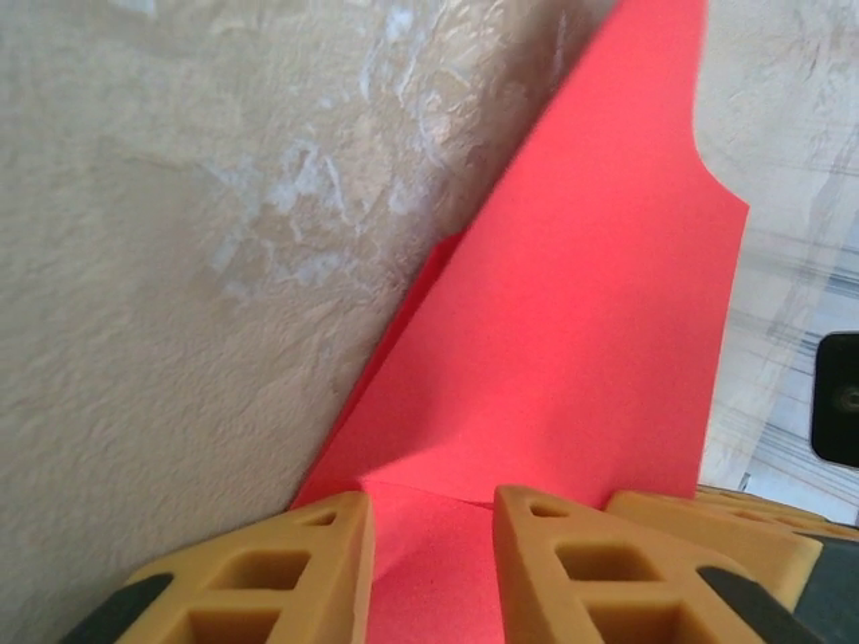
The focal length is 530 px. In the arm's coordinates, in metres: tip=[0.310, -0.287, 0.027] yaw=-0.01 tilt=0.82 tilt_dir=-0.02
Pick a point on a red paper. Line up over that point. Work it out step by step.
Red paper: pixel (550, 368)
Going straight down, the gripper lands at: (409, 495)
Error right in the image ~ 0.040 m
Error up in the image ~ 0.012 m
Image right, in the arm's axes = (cos(yaw), sin(yaw)) = (cos(-0.01), sin(-0.01)) = (1.000, -0.010)
Image up, in the arm's axes = (-sin(yaw), cos(yaw)) = (0.010, 1.000)
Move = error right * image right + error up * image up = 0.040 * (1.000, -0.010) + 0.012 * (0.010, 1.000) = (0.040, 0.012) m
Target = tip + move = (0.310, -0.287) + (0.040, 0.012) = (0.350, -0.275) m
Distance to move = sqrt(0.040**2 + 0.012**2) = 0.042 m
Already lined up (within 0.02 m)? 0.042 >= 0.02, so no
